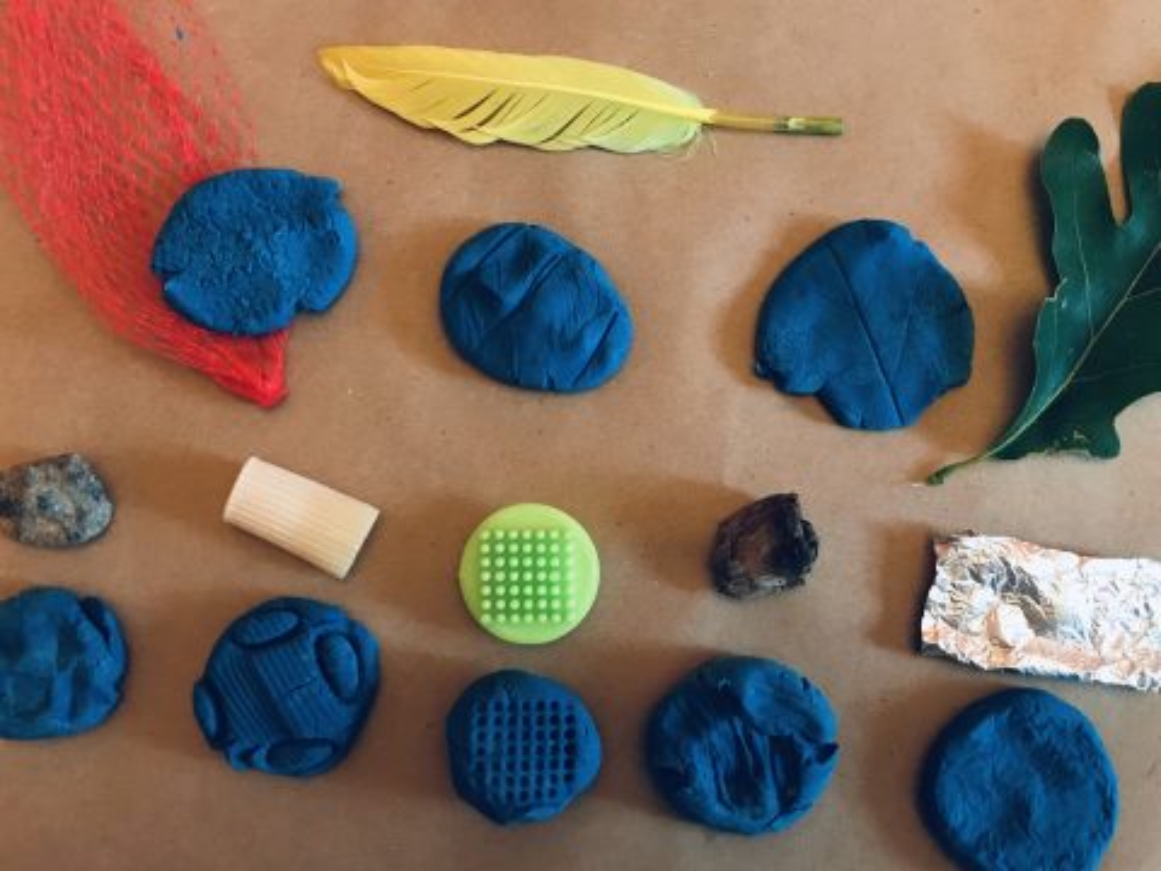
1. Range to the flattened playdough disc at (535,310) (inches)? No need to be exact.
17 in
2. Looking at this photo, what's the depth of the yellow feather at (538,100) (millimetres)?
447 mm
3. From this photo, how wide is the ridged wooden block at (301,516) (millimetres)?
19 mm
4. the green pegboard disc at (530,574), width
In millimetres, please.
36 mm
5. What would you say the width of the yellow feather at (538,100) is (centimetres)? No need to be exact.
2 cm
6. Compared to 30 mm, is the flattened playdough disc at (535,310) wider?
yes
